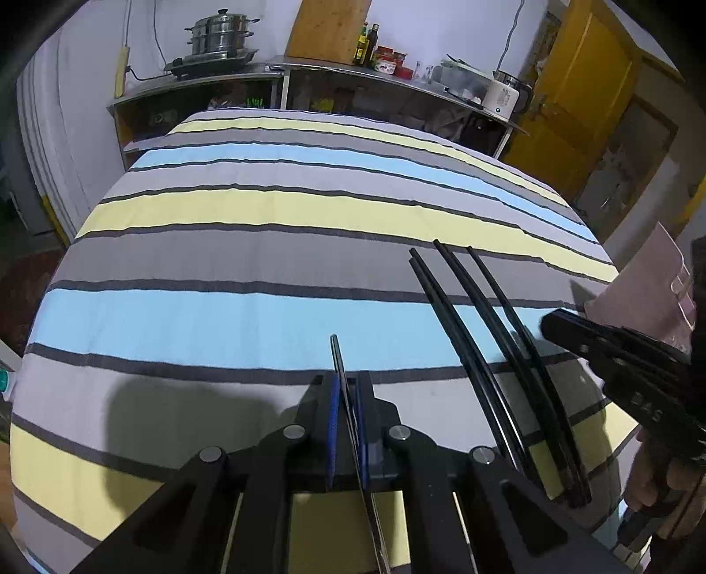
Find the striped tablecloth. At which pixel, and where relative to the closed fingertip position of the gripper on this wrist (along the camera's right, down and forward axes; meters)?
(265, 247), offset (-0.053, -0.073, 0.034)

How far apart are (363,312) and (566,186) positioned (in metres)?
2.040

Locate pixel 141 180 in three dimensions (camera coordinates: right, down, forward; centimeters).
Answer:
(-20.1, -12.3, 18.3)

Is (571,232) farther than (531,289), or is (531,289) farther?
(571,232)

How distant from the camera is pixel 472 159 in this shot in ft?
1.193

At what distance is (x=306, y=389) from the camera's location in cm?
12.3

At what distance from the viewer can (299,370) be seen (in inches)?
5.02

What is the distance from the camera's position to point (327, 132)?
29.6cm

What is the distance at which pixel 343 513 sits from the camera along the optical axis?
0.094 meters

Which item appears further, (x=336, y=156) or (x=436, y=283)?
(x=336, y=156)

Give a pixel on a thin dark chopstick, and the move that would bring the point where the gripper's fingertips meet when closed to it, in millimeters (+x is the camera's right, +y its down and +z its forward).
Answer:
[338, 358], offset (-5, -9, 5)

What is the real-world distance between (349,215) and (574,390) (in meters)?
0.229

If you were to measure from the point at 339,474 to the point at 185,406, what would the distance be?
7.7cm

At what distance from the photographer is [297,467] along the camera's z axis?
6.9 cm

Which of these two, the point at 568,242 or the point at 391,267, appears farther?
the point at 568,242

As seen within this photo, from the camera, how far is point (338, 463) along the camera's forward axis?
0.106 metres

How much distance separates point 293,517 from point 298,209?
0.640 ft

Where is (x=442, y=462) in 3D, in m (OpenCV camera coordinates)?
(0.027, 0.044, 0.065)

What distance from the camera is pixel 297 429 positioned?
8.0 centimetres

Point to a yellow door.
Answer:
[587,88]
